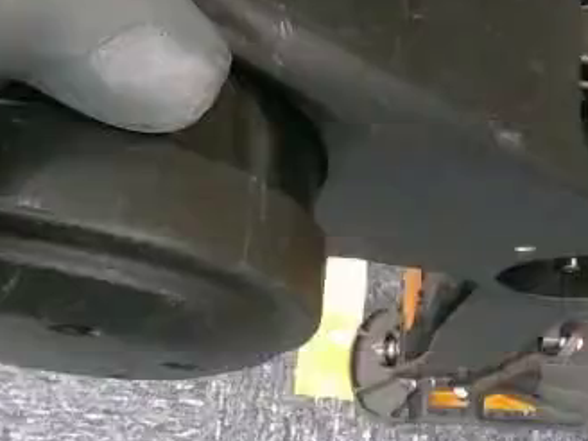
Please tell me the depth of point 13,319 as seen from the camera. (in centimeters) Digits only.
12.3
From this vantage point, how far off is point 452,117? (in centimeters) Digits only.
15.8
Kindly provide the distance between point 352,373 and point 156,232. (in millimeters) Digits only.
574
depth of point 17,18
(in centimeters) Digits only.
8.5
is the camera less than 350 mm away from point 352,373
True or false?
False.
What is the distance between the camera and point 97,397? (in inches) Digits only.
31.5
